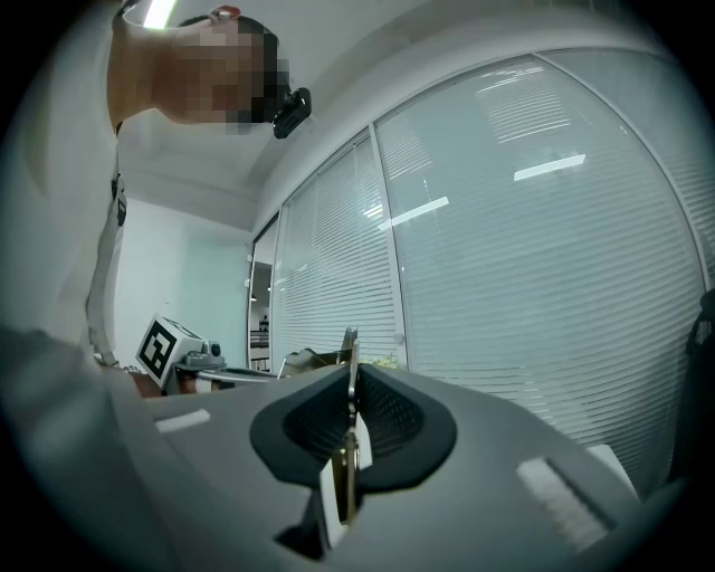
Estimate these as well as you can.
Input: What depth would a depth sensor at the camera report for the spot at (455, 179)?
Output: ~0.500 m
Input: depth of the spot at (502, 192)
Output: ~0.393 m
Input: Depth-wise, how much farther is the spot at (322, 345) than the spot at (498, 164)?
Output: ~0.422 m
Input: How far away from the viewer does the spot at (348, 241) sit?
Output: ~0.822 m
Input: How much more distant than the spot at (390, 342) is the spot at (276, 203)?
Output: ~1.076 m
